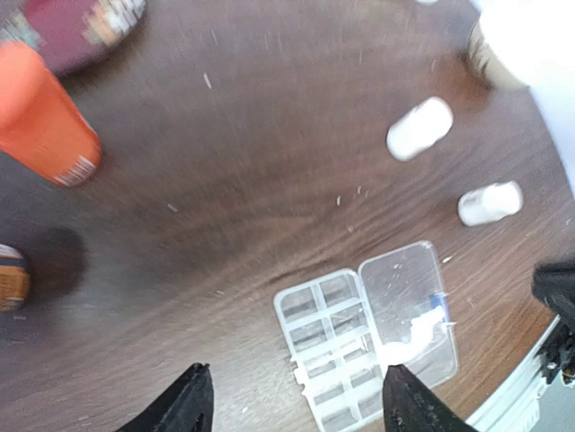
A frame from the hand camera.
What is the depth value of pixel (44,312)? Measure in centimetres. Return JSON. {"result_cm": 17.2}
Say the depth of pixel (485,262). Measure in centimetres. Return JSON. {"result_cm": 28.4}
Next, the distance between pixel (539,307) and pixel (493,149). Measure in centimetres. Return JSON. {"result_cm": 21.9}
